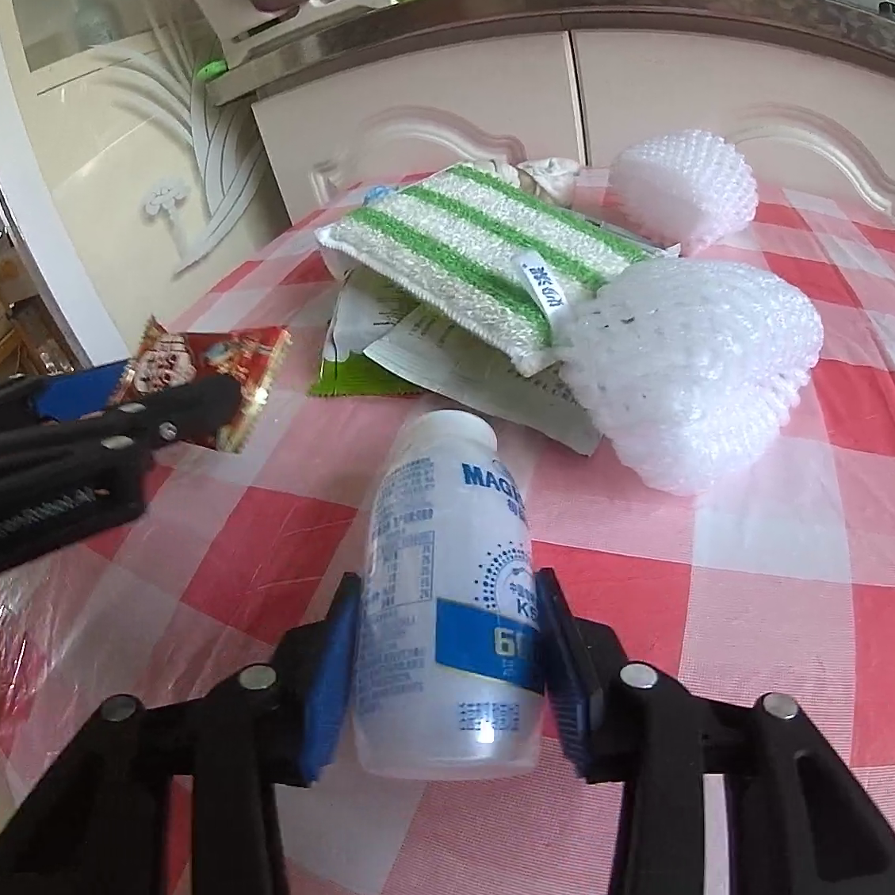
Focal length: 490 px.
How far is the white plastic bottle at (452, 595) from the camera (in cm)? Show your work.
True size: about 3.8 cm
Endpoints: (363, 589), (534, 602)
Apparent size = sqrt((534 - 363)^2 + (602 - 589)^2) = 171 px
Distance = focal length * true size / apparent size = 490 * 3.8 / 171 = 10.9 cm
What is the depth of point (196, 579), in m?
0.164
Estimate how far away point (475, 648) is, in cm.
8.8
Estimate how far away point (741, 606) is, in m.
0.116
